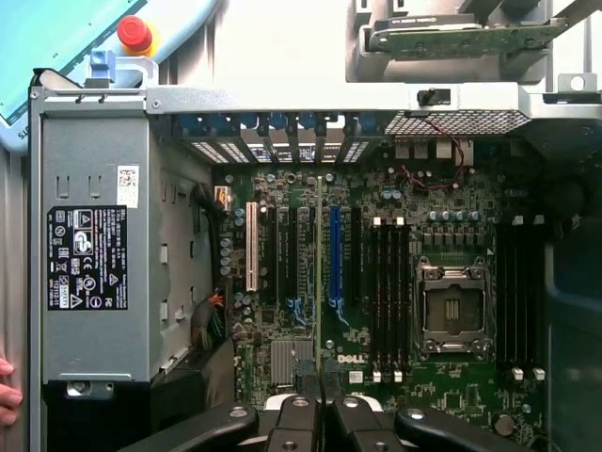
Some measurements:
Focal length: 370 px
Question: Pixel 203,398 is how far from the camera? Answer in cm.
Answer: 25.6 cm

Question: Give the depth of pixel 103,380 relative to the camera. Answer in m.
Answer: 0.225 m

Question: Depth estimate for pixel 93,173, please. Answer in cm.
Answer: 22.6 cm

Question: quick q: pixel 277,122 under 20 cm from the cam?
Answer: No

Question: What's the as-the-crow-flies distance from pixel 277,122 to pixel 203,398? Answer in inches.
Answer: 7.8 in

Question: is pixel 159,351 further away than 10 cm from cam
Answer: Yes

